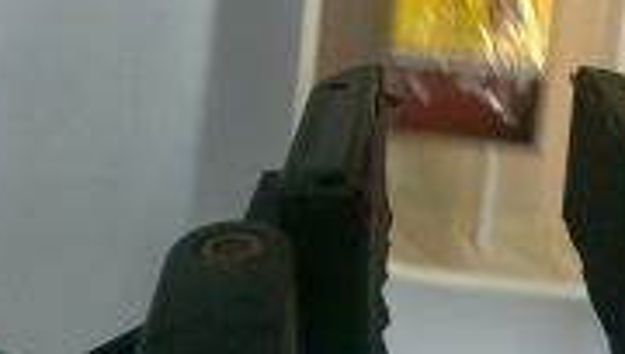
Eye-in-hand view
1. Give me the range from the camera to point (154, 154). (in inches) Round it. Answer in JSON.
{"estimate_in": 10}
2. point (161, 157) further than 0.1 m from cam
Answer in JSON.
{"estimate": true}
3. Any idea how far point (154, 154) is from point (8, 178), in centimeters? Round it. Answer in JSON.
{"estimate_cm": 5}
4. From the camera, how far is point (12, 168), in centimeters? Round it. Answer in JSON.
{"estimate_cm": 25}
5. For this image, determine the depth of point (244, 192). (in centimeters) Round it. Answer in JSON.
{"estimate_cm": 24}
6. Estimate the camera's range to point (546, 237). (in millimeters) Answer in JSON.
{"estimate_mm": 211}
